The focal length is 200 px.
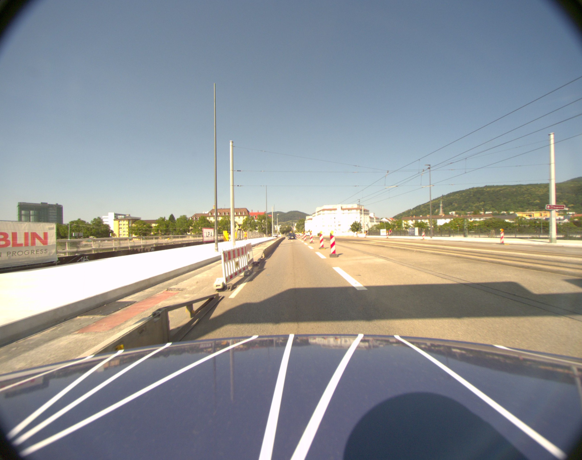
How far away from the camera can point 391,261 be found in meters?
9.97

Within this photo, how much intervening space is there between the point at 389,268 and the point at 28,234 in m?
14.6

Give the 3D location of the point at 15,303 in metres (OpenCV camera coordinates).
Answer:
(-6.24, 1.59, 4.61)

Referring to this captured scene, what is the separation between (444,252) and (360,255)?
4.44m

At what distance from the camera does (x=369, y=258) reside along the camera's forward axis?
11107 mm

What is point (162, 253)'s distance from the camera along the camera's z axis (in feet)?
48.1

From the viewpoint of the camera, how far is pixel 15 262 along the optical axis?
7.83m

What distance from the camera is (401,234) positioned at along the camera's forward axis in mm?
51397

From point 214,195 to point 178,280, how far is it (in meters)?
8.07

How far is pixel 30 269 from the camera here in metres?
8.31

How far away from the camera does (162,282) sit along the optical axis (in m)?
7.06

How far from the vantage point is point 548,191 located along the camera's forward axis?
18.2 metres

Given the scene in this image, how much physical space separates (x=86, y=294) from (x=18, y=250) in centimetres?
600

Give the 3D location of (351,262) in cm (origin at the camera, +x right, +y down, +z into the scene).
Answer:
(294, 148, 1021)

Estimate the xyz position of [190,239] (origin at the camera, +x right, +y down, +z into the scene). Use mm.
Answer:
(-10639, 722, 21402)

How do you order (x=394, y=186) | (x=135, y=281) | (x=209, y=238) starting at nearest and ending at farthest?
(x=135, y=281)
(x=394, y=186)
(x=209, y=238)

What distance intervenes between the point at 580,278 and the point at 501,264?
6.59 ft

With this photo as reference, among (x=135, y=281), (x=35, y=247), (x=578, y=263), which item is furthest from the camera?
(x=35, y=247)

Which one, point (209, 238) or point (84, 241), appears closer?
point (84, 241)

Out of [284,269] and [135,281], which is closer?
[135,281]

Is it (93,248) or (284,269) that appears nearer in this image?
(284,269)

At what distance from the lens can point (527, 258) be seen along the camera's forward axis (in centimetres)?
851

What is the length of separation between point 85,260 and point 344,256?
13.9 metres
